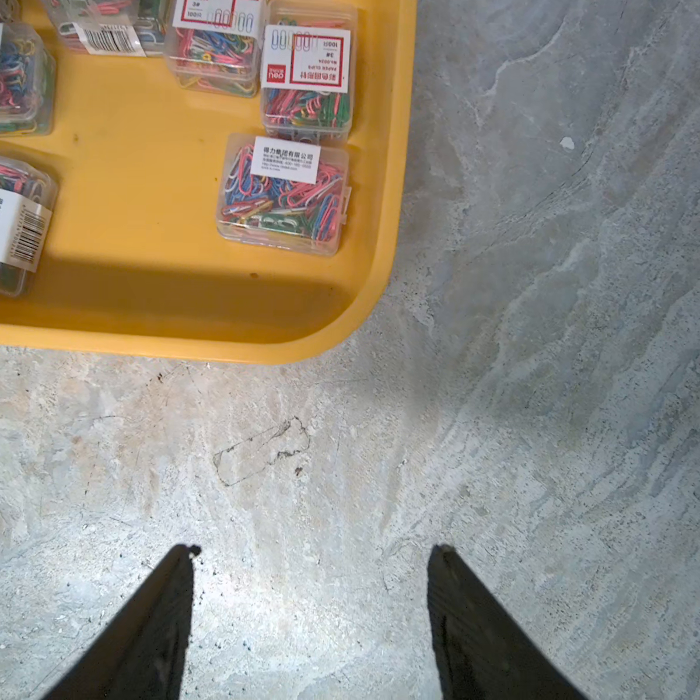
Checking alignment with the yellow plastic tray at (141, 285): does the arm go left or right? Answer in a sentence.
To bring the tool in line with the yellow plastic tray, nudge it left.
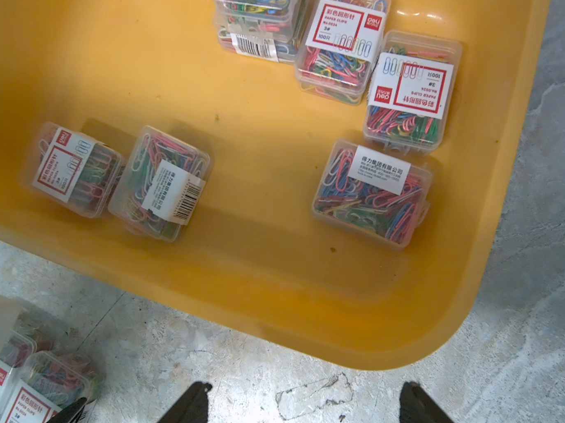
Checking alignment with the yellow plastic tray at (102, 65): does the arm go left or right? Answer in a sentence.
To bring the tool in line with the yellow plastic tray, nudge it left.
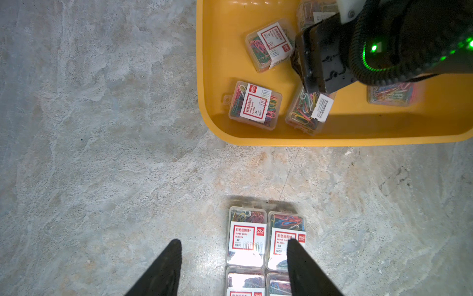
Checking alignment with the yellow plastic tray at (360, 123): does the arm go left or right? Answer in a sentence.
To bring the tool in line with the yellow plastic tray, nudge it right.
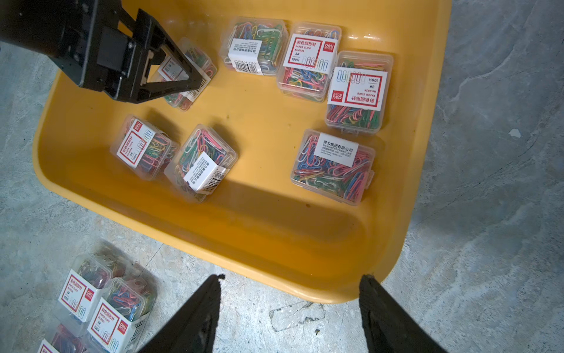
Checking alignment with the yellow plastic tray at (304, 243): does the arm go left or right? Answer in a sentence.
To bring the tool in line with the yellow plastic tray, nudge it right.
